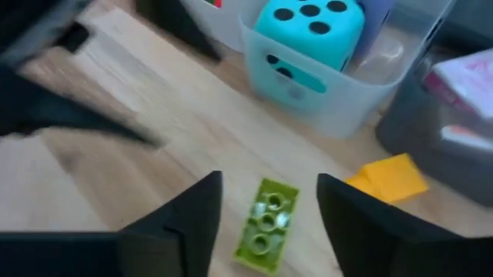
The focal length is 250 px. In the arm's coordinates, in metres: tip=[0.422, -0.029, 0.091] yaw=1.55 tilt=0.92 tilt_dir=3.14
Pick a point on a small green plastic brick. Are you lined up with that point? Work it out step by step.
Small green plastic brick: pixel (266, 224)
Going straight down, the gripper lands at: (265, 227)
Offset right in the image ≈ 0.001 m
Offset up in the image ≈ 0.003 m
Image right, in the arm's axes = (cos(yaw), sin(yaw)) = (cos(1.55), sin(1.55)) = (0.021, 1.000)
Image up, in the arm's axes = (-sin(yaw), cos(yaw)) = (-1.000, 0.021)
Move = offset right · image right + offset up · image up = 0.001 · (0.021, 1.000) + 0.003 · (-1.000, 0.021) = (-0.003, 0.001) m
Target = tip + move = (0.422, -0.029) + (-0.003, 0.001) = (0.419, -0.028) m
Length of the move = √((-0.003)² + 0.001²) = 0.003 m
Lined up (within 0.02 m)? 0.003 < 0.02, so yes
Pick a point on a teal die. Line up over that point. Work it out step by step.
Teal die: pixel (310, 31)
Going straight down, the gripper lands at: (265, 227)
Offset right in the image ≈ 0.037 m
Offset up in the image ≈ 0.134 m
Image right, in the arm's axes = (cos(yaw), sin(yaw)) = (cos(1.55), sin(1.55)) = (0.021, 1.000)
Image up, in the arm's axes = (-sin(yaw), cos(yaw)) = (-1.000, 0.021)
Move = offset right · image right + offset up · image up = 0.037 · (0.021, 1.000) + 0.134 · (-1.000, 0.021) = (-0.133, 0.040) m
Target = tip + move = (0.422, -0.029) + (-0.133, 0.040) = (0.289, 0.011) m
Length of the move = √((-0.133)² + 0.040²) = 0.139 m
Lined up already (within 0.02 m)? 0.139 ≥ 0.02, so no
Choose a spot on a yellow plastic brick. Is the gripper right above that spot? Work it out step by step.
Yellow plastic brick: pixel (388, 178)
Going straight down, the gripper lands at: (265, 227)
Offset right in the image ≈ 0.094 m
Offset up in the image ≈ 0.034 m
Image right, in the arm's axes = (cos(yaw), sin(yaw)) = (cos(1.55), sin(1.55)) = (0.021, 1.000)
Image up, in the arm's axes = (-sin(yaw), cos(yaw)) = (-1.000, 0.021)
Move = offset right · image right + offset up · image up = 0.094 · (0.021, 1.000) + 0.034 · (-1.000, 0.021) = (-0.032, 0.095) m
Target = tip + move = (0.422, -0.029) + (-0.032, 0.095) = (0.390, 0.066) m
Length of the move = √((-0.032)² + 0.095²) = 0.100 m
Lined up (within 0.02 m)? 0.100 ≥ 0.02, so no
